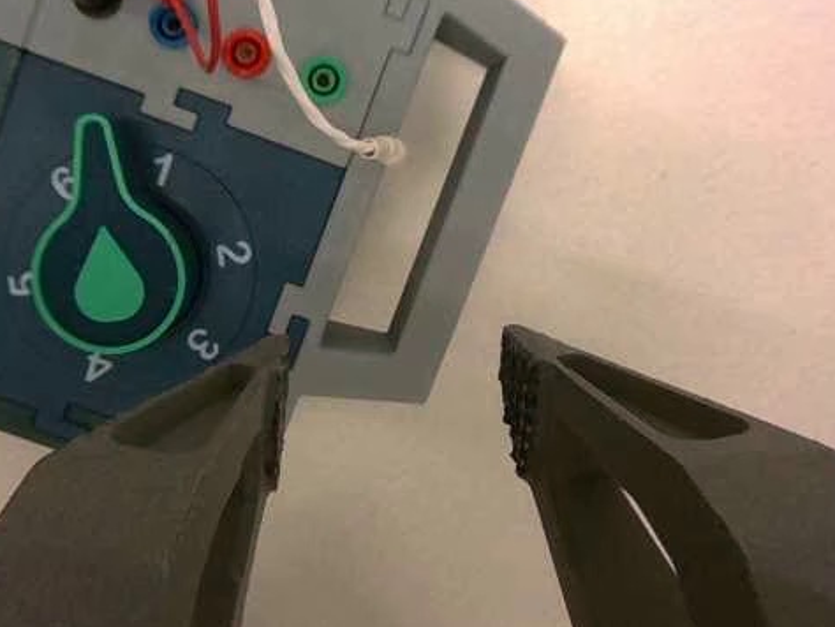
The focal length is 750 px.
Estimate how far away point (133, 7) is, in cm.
21.4
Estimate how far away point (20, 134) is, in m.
0.22
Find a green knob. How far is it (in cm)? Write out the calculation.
Pixel: (110, 268)
Opposite edges: (32, 282), (151, 210)
Apparent span = sqrt((151 - 32)^2 + (282 - 210)^2) = 139 px
Real span ≈ 3.7 cm
Distance = focal length * real span / apparent span = 750 * 3.7 / 139 = 20.0 cm
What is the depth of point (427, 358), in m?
0.22
